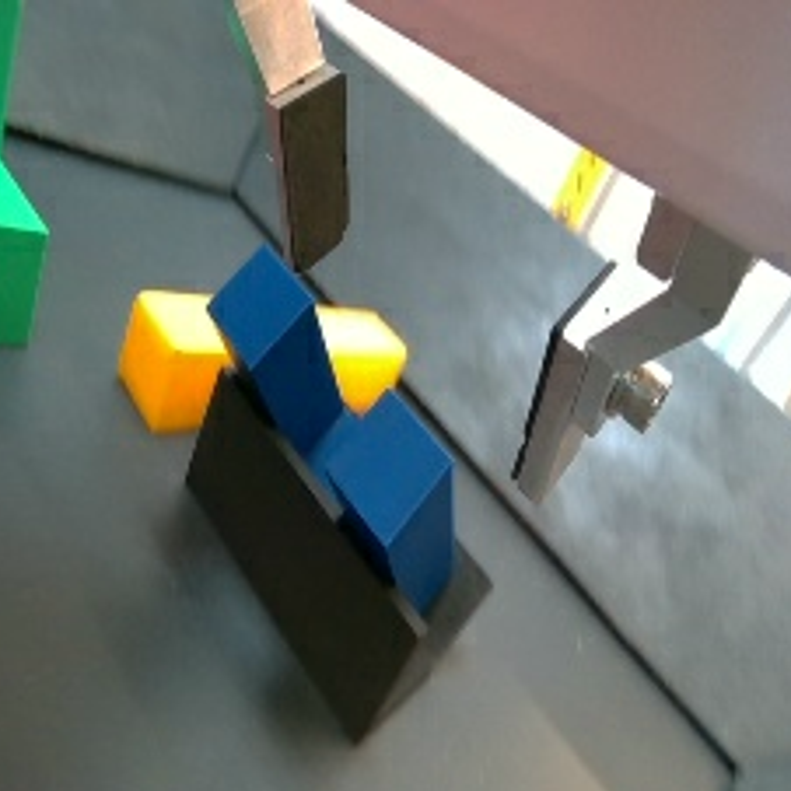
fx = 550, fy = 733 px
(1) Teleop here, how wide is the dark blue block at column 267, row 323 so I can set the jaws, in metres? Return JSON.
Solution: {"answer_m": 0.030}
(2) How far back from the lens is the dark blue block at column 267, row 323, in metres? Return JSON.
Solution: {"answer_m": 0.198}
